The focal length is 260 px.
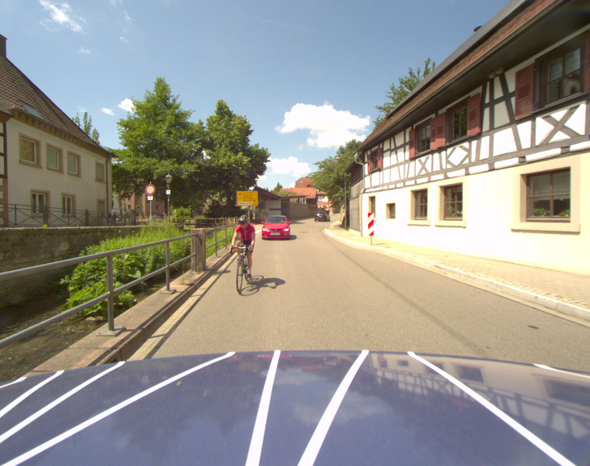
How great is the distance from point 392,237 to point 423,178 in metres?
3.07

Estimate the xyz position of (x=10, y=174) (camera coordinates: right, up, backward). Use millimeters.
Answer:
(-14294, 2934, -11958)

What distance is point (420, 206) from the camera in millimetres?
11039

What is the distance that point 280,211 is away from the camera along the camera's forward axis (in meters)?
38.2

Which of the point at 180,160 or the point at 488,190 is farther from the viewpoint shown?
the point at 180,160

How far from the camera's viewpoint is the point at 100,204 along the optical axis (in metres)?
20.1

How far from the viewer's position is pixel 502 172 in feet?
24.2

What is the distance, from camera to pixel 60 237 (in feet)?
23.2

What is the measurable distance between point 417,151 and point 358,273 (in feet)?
21.4

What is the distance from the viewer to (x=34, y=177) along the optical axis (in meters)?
13.3

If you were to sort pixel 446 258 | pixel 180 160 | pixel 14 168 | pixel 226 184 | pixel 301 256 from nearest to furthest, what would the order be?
pixel 446 258 → pixel 301 256 → pixel 14 168 → pixel 180 160 → pixel 226 184

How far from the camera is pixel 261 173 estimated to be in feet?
104

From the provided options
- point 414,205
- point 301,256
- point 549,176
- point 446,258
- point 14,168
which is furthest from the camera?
point 14,168

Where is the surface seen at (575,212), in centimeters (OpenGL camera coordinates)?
(566, 44, -566)

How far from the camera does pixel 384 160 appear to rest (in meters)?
13.3

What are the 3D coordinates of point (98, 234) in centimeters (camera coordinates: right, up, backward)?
(-697, -7, -871)

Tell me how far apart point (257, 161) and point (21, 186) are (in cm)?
2128

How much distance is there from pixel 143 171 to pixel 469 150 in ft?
72.2

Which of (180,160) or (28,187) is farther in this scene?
(180,160)

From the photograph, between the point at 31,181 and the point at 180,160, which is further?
the point at 180,160

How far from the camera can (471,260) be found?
8.12 m

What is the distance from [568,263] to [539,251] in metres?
0.59

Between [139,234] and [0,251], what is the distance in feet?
19.8
